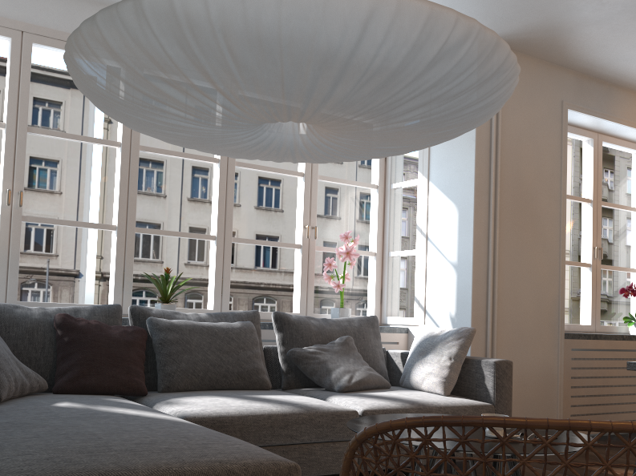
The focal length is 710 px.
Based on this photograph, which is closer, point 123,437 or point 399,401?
point 123,437

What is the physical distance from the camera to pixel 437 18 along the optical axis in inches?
71.5

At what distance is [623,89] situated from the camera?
5.86 m

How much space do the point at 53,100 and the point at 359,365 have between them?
187 feet

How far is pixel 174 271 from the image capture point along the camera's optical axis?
2112 inches

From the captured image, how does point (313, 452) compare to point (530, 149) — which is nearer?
point (313, 452)

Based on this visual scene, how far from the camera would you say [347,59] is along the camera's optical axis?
6.04 ft

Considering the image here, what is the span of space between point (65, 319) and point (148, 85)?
6.16 ft

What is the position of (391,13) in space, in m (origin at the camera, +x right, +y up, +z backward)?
(0.18, 0.54, -1.76)

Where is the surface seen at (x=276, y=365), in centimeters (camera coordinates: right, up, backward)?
(-26, -78, -432)

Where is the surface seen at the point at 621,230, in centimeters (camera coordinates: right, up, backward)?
(2121, 49, -5051)

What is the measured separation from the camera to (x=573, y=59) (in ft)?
17.3

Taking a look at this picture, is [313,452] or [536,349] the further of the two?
[536,349]

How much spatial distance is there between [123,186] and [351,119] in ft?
8.67

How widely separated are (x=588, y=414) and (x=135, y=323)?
3553 mm

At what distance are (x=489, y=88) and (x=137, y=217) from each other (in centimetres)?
5378

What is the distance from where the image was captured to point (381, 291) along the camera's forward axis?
5560mm

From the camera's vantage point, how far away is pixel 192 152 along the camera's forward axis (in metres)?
54.9

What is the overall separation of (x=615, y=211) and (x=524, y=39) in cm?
4959

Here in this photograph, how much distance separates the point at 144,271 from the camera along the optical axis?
53.5 meters

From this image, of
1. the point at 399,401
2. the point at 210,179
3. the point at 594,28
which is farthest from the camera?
the point at 210,179

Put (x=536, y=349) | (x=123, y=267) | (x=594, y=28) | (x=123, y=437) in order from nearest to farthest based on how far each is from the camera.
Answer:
(x=123, y=437) → (x=123, y=267) → (x=594, y=28) → (x=536, y=349)

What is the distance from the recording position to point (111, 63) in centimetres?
199
